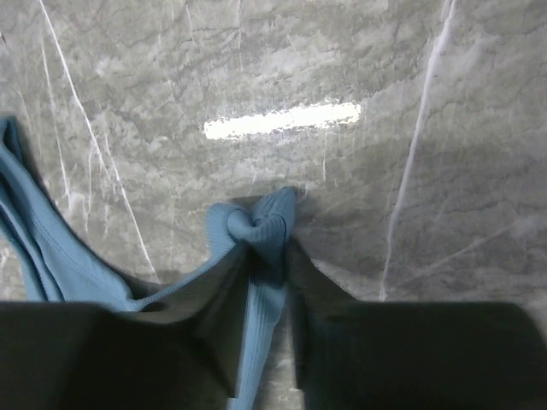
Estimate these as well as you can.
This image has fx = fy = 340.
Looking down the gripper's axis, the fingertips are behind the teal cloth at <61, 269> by 1.1 inches.
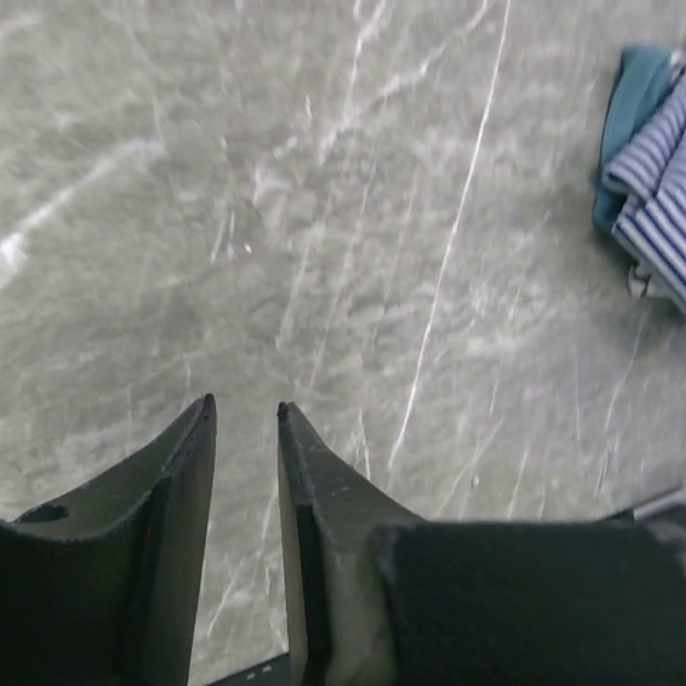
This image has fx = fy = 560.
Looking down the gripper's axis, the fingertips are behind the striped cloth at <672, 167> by 11.2 inches.
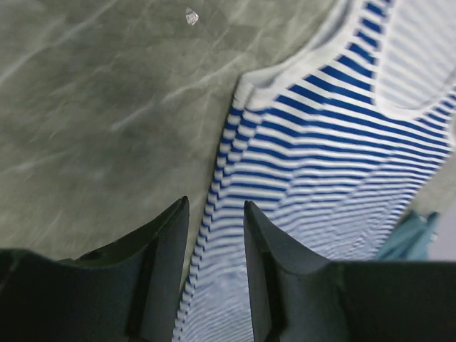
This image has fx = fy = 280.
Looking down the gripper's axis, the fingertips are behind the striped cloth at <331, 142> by 3.8 inches.
